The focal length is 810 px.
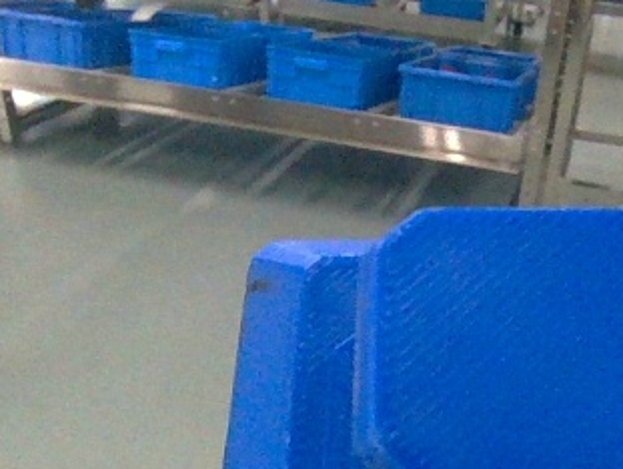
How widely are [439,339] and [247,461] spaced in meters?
0.02

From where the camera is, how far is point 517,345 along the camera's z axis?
6.2 centimetres

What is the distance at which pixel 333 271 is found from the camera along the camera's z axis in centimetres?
7.8

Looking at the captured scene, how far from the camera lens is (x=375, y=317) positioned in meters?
0.06

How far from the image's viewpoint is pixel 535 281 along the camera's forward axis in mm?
66

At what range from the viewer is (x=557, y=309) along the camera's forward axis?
0.06 m

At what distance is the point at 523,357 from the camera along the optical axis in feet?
0.20

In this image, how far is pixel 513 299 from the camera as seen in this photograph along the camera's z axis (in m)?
0.06

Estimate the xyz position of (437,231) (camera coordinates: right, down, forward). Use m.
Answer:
(0.011, 0.000, 0.069)

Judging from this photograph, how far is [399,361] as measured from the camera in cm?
6.1

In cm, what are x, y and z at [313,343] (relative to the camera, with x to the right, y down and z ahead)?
(0.0, 1.0, 7.2)

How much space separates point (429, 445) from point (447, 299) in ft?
0.04

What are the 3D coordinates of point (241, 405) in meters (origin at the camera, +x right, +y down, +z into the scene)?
(-0.006, 0.015, 0.070)

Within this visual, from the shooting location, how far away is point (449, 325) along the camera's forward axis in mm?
63

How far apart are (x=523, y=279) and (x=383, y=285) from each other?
12mm
